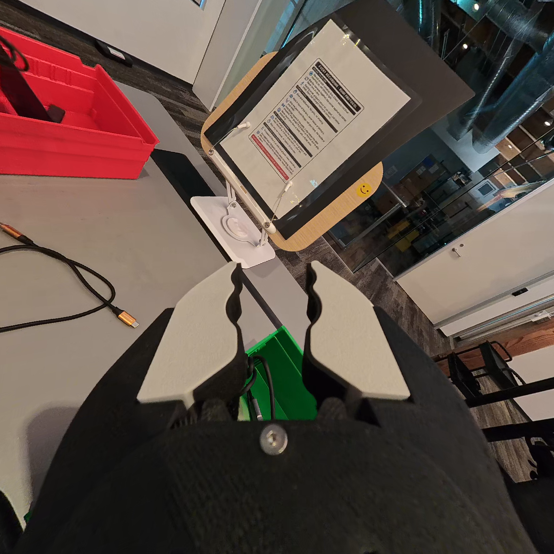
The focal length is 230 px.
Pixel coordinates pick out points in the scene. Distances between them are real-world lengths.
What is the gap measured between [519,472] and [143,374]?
420.0 cm

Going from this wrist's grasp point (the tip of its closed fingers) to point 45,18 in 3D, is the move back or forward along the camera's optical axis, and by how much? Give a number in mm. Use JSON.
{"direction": "forward", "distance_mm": 1758}

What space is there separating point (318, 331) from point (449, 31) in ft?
21.040

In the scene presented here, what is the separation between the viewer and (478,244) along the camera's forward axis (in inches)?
123.99

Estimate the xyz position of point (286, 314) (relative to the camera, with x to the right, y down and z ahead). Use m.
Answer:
(0.024, 0.090, 0.550)

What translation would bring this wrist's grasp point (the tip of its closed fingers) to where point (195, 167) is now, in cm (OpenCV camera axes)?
(-23.0, -30.6, 51.6)

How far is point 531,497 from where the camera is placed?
2.448 feet

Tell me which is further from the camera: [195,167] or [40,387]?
[195,167]

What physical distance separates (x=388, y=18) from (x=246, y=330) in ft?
2.124

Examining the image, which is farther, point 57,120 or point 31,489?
point 57,120

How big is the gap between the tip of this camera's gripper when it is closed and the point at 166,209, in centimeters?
44.9

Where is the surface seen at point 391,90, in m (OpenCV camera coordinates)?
(0.186, -0.301, 0.376)

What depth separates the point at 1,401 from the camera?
22.2cm

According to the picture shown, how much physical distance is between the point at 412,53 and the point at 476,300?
3997 millimetres

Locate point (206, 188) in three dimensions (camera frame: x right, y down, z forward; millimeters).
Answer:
(-192, -241, 637)

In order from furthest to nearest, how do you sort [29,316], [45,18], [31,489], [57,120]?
[45,18] → [57,120] → [29,316] → [31,489]

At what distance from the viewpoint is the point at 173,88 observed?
107.72 inches

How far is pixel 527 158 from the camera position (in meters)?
3.646

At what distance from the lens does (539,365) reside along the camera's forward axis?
3.397 meters

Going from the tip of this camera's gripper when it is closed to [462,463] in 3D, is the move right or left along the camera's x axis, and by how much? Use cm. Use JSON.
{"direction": "right", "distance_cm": 4.1}

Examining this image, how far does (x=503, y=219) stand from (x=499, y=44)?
2631 millimetres

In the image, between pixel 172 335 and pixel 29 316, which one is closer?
pixel 172 335

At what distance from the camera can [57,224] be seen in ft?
1.126

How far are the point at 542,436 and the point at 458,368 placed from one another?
652 millimetres

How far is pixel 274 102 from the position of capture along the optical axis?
1.443ft

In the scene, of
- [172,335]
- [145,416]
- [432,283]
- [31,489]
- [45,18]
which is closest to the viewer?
[145,416]

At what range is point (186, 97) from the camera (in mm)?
2823
